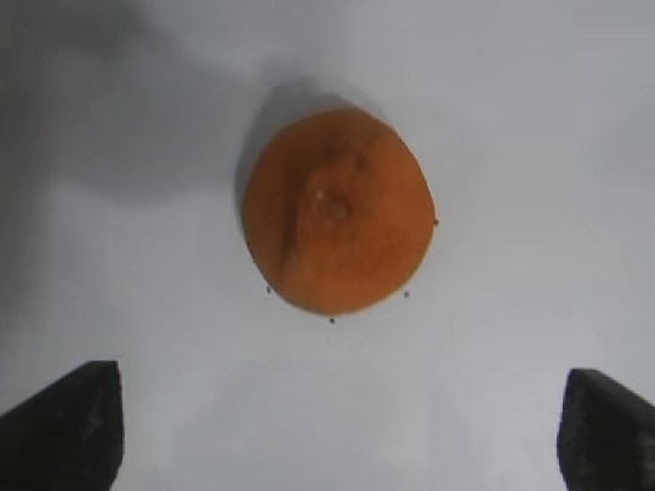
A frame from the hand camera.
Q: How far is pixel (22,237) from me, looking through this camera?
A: 25.4 cm
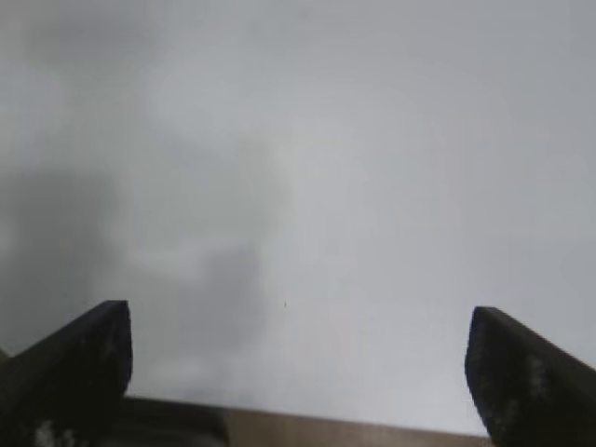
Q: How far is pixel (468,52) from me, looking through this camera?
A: 45.6 cm
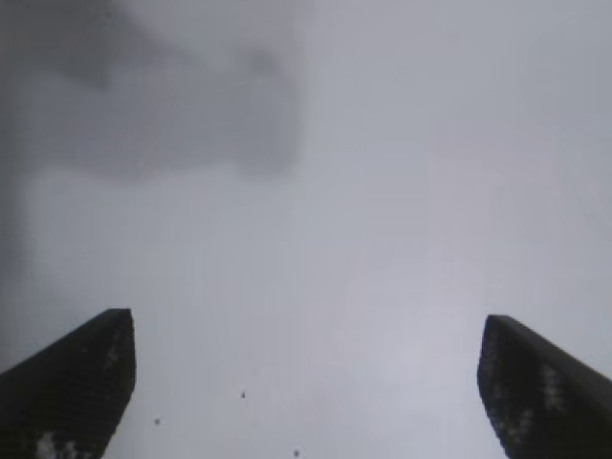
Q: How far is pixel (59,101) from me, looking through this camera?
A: 24.2 cm
